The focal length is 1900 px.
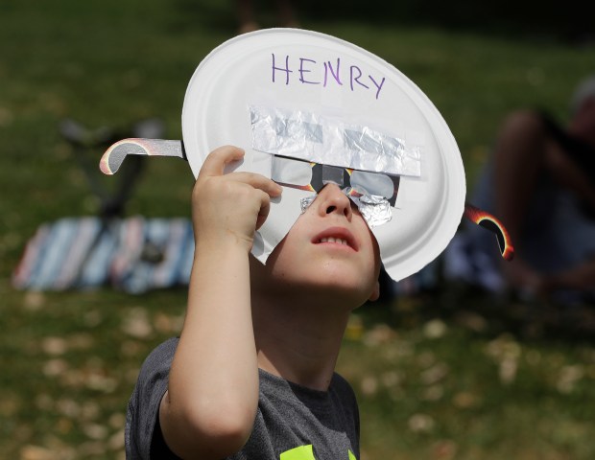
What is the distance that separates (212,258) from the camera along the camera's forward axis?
2953mm

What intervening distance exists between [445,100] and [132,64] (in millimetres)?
4034

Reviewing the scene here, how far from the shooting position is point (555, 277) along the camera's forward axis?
11.4 meters

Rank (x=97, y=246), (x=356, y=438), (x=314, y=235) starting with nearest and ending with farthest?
(x=314, y=235), (x=356, y=438), (x=97, y=246)

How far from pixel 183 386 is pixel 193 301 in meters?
0.17

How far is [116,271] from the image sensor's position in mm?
11523

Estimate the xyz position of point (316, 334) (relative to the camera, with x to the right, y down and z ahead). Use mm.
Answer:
(33, 188, 3396)

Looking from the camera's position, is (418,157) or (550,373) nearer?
(418,157)

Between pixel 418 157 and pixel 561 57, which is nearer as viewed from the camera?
pixel 418 157

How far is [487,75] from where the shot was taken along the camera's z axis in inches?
898

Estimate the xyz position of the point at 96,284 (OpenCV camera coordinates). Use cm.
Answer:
(-121, 33, 1143)

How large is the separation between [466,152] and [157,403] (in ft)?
48.5

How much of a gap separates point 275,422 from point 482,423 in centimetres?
529

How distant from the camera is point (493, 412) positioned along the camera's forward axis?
8.62 meters

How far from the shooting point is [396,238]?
3.43 m

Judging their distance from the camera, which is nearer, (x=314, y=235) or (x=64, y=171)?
(x=314, y=235)

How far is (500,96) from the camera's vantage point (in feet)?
69.6

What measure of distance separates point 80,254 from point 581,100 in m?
3.29

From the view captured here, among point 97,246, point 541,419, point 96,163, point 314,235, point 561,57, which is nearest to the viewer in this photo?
point 314,235

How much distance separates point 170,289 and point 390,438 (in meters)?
3.39

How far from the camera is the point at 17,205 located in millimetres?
14062

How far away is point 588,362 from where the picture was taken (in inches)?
382

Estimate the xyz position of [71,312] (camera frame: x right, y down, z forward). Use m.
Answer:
(-1.26, 0.46, 10.57)
